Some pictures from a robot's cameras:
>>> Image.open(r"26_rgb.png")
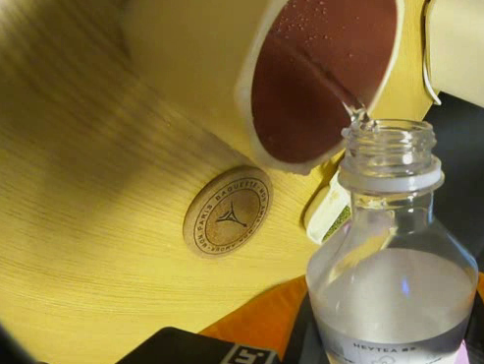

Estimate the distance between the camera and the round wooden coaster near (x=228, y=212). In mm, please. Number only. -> 251
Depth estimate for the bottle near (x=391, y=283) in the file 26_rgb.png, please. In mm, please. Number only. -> 88
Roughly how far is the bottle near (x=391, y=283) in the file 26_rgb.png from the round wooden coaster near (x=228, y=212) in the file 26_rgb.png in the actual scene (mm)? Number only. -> 172
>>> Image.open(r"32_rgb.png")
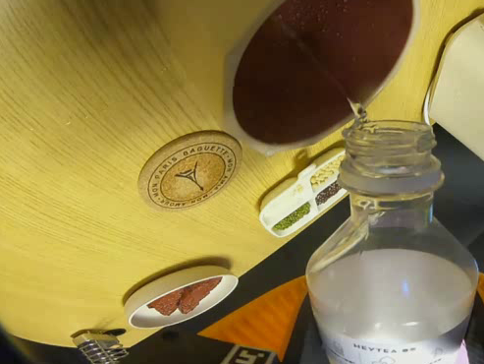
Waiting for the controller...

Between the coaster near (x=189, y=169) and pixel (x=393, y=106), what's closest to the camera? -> coaster near (x=189, y=169)
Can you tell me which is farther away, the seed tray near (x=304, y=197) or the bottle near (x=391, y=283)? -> seed tray
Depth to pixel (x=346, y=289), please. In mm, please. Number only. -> 96
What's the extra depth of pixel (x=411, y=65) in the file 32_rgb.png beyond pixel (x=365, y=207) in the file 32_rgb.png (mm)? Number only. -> 243
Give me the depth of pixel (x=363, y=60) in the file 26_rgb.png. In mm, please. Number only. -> 112
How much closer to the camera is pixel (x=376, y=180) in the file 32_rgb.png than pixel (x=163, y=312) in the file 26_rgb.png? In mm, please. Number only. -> 182
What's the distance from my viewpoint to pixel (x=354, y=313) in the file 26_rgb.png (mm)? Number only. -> 94
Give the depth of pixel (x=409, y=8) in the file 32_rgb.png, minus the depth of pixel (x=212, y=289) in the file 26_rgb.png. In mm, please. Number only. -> -225
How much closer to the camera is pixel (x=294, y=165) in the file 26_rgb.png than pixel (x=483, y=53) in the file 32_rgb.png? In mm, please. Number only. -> 180
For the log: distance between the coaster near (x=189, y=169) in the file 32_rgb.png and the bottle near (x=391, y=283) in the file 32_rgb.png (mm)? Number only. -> 192
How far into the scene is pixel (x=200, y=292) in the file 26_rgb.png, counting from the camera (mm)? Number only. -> 297
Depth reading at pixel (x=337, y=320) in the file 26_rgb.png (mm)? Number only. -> 99
